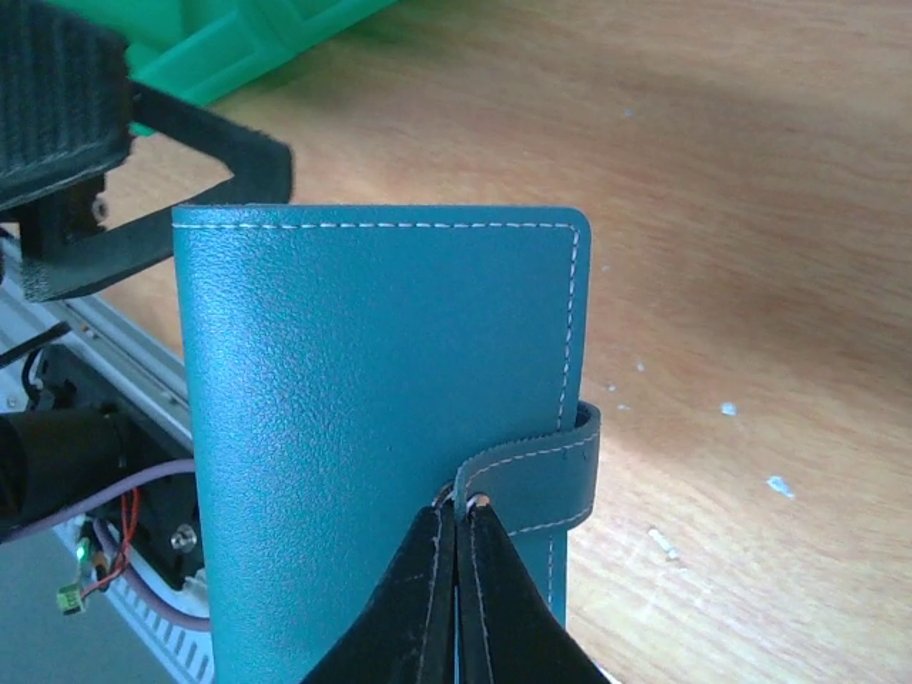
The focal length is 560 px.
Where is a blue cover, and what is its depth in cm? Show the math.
Pixel: (372, 345)
Endpoints: (195, 445), (528, 438)
Size in the image = √((528 - 195)² + (445 - 438)²) = 333 px
Physical size ≈ 5.8 cm
Depth = focal length · physical size / size in the image = 560 · 5.8 / 333 = 9.8 cm
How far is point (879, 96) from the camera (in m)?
0.179
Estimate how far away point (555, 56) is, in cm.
23.1
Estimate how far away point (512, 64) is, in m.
0.240
